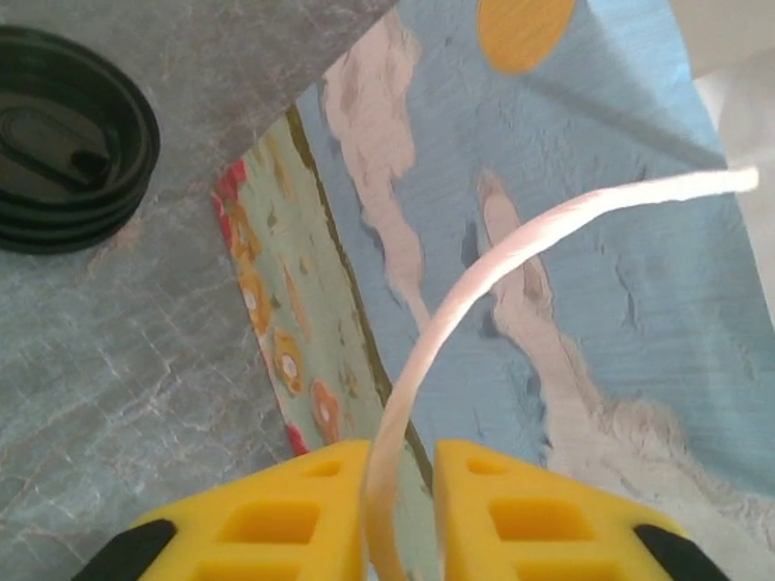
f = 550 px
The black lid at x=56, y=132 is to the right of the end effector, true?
No
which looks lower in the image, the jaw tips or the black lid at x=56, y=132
The jaw tips
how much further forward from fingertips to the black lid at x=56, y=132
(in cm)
17.0
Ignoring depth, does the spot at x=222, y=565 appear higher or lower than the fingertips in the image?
Lower
